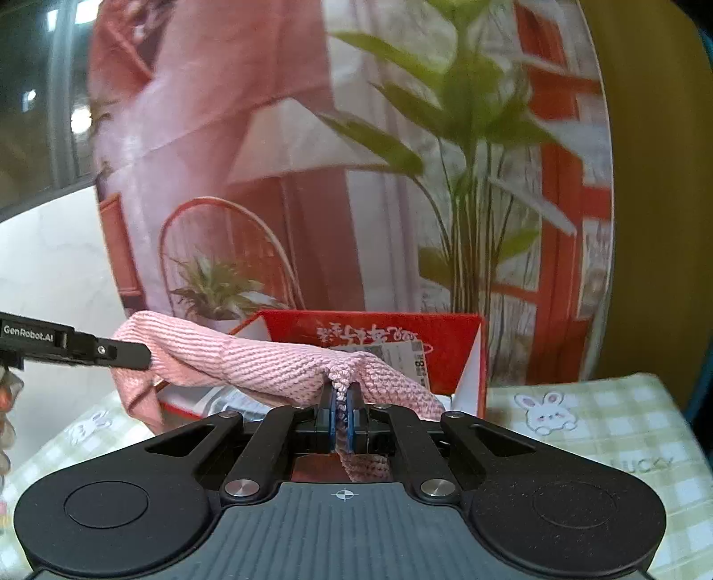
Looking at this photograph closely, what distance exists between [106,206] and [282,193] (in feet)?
2.23

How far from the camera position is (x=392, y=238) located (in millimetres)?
498

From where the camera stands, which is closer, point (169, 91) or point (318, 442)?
point (318, 442)

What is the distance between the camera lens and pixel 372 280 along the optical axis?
53.9 centimetres

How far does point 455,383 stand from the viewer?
39.7 cm

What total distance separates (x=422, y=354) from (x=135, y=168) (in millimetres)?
793

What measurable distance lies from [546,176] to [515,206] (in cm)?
6.6

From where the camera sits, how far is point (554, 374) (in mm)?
463

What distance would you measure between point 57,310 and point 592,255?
1.44 m

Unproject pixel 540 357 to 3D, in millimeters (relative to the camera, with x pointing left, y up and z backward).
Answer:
(-325, -76, -467)

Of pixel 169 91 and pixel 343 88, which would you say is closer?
pixel 343 88

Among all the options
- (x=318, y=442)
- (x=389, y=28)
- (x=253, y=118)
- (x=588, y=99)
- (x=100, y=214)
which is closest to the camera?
(x=318, y=442)

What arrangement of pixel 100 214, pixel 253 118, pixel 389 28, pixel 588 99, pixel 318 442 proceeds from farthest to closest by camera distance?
pixel 100 214
pixel 253 118
pixel 389 28
pixel 588 99
pixel 318 442

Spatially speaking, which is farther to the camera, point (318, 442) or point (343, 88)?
point (343, 88)

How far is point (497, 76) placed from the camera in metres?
0.33

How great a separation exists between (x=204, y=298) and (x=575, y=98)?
0.77 metres

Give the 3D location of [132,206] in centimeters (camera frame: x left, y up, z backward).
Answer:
(54.8, 27.4, -72.1)

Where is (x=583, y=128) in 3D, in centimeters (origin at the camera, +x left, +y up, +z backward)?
(-32.5, 24.2, -30.2)

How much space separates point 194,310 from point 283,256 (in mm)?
303

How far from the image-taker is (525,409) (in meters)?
0.38

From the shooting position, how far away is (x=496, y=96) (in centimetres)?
34.4

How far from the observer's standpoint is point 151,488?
0.05 meters

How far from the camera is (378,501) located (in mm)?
54
